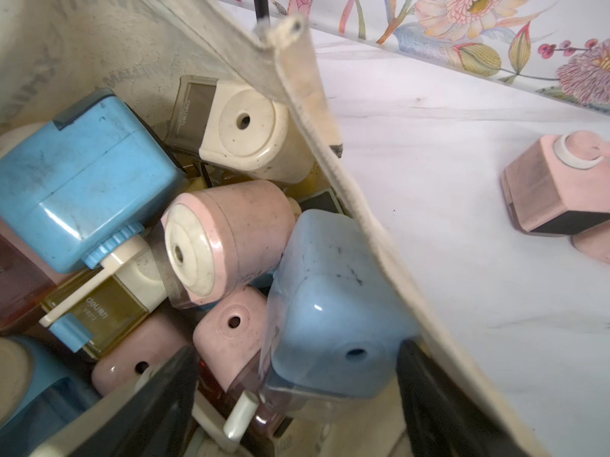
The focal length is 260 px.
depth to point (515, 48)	35.2 cm
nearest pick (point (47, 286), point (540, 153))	point (47, 286)
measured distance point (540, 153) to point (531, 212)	5.4 cm
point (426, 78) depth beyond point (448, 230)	8.8 cm
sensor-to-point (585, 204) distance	22.8 cm
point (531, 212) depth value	26.3 cm
